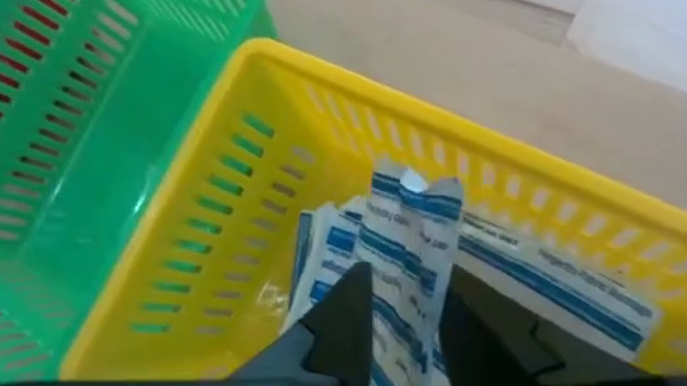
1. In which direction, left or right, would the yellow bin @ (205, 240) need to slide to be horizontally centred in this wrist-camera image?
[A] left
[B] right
[B]
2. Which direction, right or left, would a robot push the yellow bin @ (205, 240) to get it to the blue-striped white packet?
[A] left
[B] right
[B]
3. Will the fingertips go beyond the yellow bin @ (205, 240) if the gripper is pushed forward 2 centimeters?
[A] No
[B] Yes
[A]
